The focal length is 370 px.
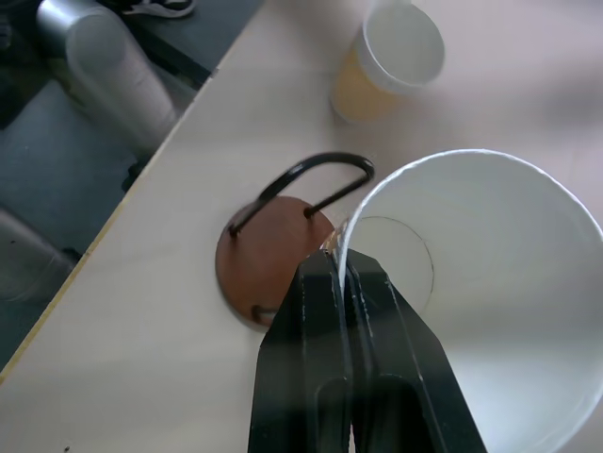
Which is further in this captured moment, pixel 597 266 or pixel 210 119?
pixel 210 119

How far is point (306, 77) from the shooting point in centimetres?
35.0

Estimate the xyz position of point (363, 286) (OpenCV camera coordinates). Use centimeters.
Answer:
(1.3, 1.2, 7.2)

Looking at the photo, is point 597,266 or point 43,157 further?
point 43,157

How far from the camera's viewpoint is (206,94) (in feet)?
1.034

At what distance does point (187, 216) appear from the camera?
0.943ft

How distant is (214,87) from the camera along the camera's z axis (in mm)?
319

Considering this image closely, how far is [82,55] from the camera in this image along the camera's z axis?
35.5 centimetres

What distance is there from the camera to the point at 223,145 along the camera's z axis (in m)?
0.309

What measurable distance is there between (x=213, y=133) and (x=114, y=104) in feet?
0.637

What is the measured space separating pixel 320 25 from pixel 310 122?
110mm

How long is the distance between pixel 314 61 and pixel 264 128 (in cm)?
9.2

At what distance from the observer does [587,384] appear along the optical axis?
8.5cm

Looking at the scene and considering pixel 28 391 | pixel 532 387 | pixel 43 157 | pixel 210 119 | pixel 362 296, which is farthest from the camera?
pixel 43 157

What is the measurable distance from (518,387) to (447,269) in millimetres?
53

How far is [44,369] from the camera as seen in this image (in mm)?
240

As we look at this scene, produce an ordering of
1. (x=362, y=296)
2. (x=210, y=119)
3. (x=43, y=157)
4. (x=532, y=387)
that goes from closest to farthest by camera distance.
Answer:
(x=362, y=296) → (x=532, y=387) → (x=210, y=119) → (x=43, y=157)

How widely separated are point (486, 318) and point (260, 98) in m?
0.271

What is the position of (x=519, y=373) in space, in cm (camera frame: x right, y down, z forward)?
(6.1, 4.1, 10.1)

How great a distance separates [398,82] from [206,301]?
0.217 metres

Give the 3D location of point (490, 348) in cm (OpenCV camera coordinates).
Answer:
(6.0, 3.8, 11.5)

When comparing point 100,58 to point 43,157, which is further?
point 43,157

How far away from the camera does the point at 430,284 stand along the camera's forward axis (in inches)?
6.02
